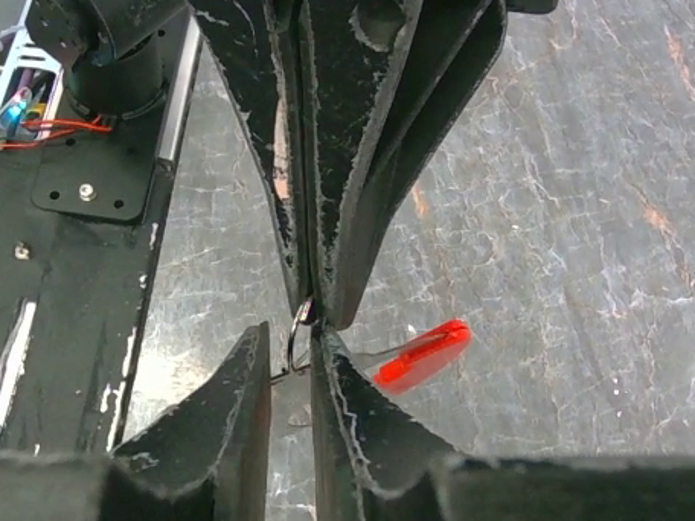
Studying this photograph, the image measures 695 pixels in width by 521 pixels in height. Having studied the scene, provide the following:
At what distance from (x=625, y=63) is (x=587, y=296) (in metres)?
0.209

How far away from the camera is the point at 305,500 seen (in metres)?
0.359

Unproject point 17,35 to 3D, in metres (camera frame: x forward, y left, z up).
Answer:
(0.449, 0.234, 0.159)

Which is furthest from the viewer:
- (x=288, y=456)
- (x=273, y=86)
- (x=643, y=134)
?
(x=643, y=134)

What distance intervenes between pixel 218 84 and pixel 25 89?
0.129m

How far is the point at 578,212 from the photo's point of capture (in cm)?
46.7

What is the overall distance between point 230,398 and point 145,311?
0.307 meters

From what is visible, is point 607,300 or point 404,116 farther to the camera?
point 607,300

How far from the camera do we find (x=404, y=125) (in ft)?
0.440

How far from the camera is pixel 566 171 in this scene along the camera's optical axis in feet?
1.571

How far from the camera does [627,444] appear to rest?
1.326 ft

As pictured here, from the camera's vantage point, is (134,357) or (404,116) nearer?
(404,116)

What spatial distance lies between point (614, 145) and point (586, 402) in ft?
0.648

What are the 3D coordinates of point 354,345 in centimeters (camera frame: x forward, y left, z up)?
(40.0, -0.3, -5.1)

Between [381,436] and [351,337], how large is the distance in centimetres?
31.8

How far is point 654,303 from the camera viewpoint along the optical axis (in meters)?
0.447

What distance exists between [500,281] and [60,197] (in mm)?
284

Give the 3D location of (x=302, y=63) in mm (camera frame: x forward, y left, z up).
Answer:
(112, 8, 33)

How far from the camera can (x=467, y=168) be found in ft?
1.530

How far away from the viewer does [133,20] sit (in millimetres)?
327

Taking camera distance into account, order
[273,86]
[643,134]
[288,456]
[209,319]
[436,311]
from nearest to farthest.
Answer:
[273,86]
[288,456]
[209,319]
[436,311]
[643,134]

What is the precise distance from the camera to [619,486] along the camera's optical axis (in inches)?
1.32

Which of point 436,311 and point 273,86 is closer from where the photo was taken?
point 273,86
